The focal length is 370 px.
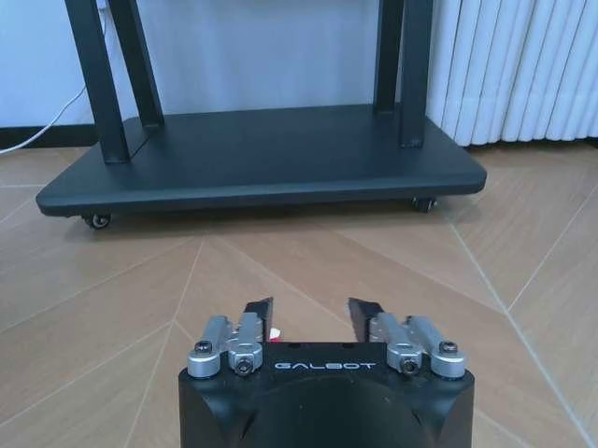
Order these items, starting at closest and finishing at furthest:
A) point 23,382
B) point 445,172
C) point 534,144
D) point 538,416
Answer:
1. point 538,416
2. point 23,382
3. point 445,172
4. point 534,144

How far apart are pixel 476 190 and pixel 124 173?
0.569 meters

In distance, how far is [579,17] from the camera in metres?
0.674

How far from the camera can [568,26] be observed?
2.238ft

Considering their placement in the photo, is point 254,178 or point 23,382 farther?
point 254,178

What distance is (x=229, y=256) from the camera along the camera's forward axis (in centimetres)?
55.5

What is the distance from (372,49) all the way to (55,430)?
0.893 metres

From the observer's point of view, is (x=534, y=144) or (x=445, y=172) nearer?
(x=445, y=172)

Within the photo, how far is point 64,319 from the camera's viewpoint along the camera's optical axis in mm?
460

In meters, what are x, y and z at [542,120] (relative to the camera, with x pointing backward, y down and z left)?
(-0.775, -0.229, -0.531)

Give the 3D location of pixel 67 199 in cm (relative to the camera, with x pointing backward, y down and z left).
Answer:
(-55.1, -4.3, 34.4)

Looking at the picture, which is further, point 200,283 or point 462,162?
point 462,162

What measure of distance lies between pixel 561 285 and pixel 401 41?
54.7cm

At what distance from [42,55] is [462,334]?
1064 millimetres

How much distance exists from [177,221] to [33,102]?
63.3 cm

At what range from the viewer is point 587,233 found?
0.562 m

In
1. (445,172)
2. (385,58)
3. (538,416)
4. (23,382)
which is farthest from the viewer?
(385,58)

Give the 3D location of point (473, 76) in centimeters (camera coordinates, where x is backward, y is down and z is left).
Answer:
(-72.8, -30.5, -36.0)

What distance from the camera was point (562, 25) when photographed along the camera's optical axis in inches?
26.85

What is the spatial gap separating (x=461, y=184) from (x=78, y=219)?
2.153 feet

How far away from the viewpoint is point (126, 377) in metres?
0.388

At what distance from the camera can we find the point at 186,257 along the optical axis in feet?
1.828

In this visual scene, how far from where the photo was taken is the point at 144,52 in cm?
74.8
